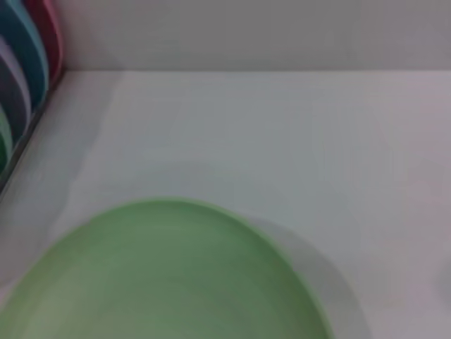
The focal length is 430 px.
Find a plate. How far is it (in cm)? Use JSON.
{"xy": [17, 28], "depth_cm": 31.8}
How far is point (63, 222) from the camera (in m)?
0.332
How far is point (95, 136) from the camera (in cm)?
37.9
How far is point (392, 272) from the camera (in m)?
0.251
